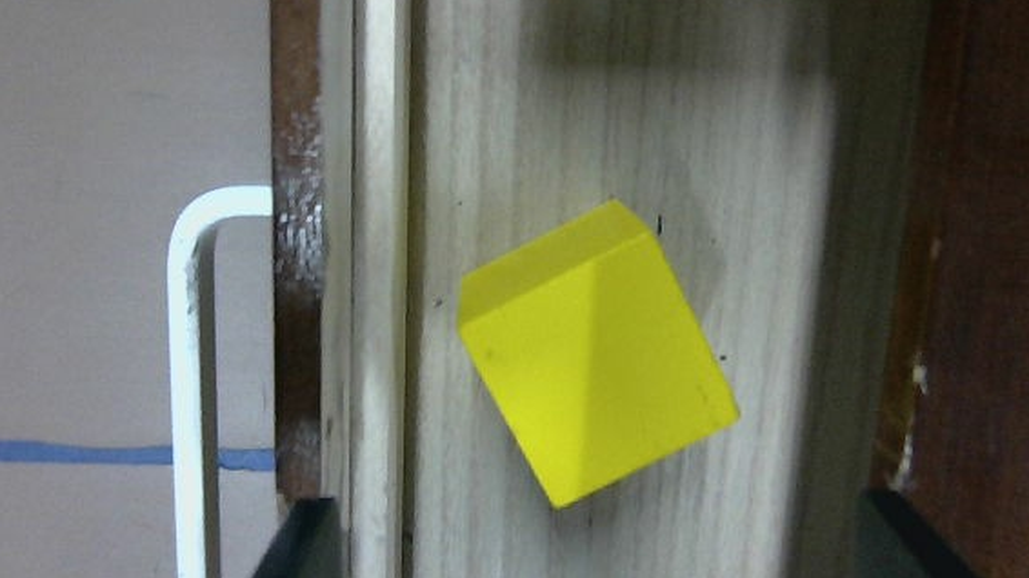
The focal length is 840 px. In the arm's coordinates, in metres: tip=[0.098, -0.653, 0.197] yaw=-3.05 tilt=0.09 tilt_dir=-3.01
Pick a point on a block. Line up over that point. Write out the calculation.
Block: pixel (586, 344)
Spot straight below the gripper: (561, 430)
Error right in the picture ≈ 0.006 m
Error up in the picture ≈ 0.021 m
Picture right, in the arm's axes = (cos(yaw), sin(yaw)) = (cos(-3.05), sin(-3.05)) = (-0.996, -0.091)
Picture up, in the arm's axes = (-sin(yaw), cos(yaw)) = (0.091, -0.996)
Move = error right × picture right + error up × picture up = 0.006 × (-0.996, -0.091) + 0.021 × (0.091, -0.996) = (-0.004, -0.021) m
New position = tip + move = (0.098, -0.653) + (-0.004, -0.021) = (0.094, -0.674) m
Length of the move = √((-0.004)² + (-0.021)²) = 0.021 m
Lined up before the move (within 0.02 m)? 0.021 ≥ 0.02, so no
